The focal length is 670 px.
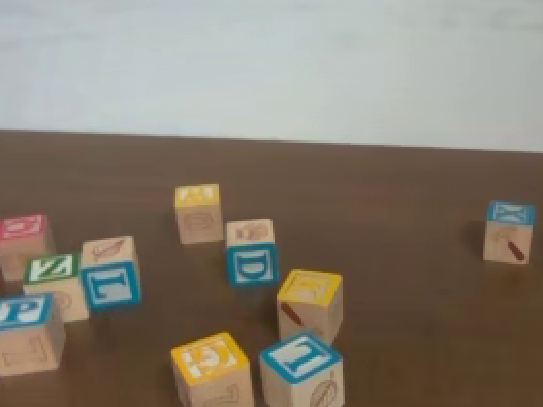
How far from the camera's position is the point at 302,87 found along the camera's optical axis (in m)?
0.63

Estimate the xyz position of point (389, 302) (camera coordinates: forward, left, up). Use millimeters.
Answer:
(412, -75, -62)

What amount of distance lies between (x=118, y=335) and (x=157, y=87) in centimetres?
31.4

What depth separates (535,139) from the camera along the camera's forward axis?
59.4cm

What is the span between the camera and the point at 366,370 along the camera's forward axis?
0.36 meters

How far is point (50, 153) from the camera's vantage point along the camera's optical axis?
2.168ft

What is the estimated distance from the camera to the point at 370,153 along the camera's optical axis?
0.62 meters

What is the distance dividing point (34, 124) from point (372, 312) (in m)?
0.45

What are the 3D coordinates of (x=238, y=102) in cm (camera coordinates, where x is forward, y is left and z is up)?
(64.9, 2.8, 9.5)

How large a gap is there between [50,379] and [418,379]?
19.8 cm

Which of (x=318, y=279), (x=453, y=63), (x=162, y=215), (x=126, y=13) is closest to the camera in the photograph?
(x=318, y=279)

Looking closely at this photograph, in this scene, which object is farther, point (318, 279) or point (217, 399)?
point (318, 279)

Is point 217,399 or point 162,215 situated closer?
point 217,399

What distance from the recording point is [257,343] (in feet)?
1.28

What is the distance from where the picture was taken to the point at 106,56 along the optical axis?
657 mm

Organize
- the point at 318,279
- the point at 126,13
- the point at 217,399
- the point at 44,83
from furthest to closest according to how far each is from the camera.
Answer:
the point at 44,83 > the point at 126,13 > the point at 318,279 > the point at 217,399

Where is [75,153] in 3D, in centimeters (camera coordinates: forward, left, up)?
(65.8, 17.7, 4.5)

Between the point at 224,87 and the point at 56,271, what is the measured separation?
28.4 cm

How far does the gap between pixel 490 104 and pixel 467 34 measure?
6.8cm

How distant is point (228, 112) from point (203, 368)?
0.37 m

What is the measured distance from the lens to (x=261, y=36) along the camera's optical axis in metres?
0.61

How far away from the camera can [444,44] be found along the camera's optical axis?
0.57 metres

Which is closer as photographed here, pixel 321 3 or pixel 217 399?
pixel 217 399
